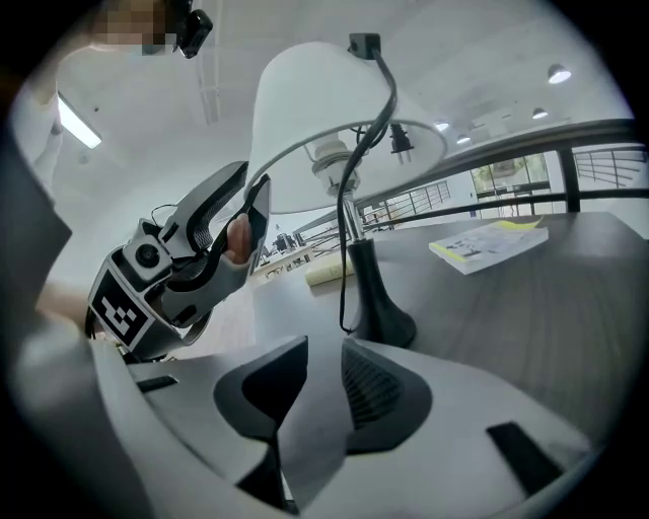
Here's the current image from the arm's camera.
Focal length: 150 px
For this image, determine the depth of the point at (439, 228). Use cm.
50.5

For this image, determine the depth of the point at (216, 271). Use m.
0.080

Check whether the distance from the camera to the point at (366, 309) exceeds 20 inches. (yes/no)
No.

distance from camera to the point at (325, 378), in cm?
16.2

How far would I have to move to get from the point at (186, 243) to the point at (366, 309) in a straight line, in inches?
8.0

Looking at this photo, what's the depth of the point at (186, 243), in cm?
10.5

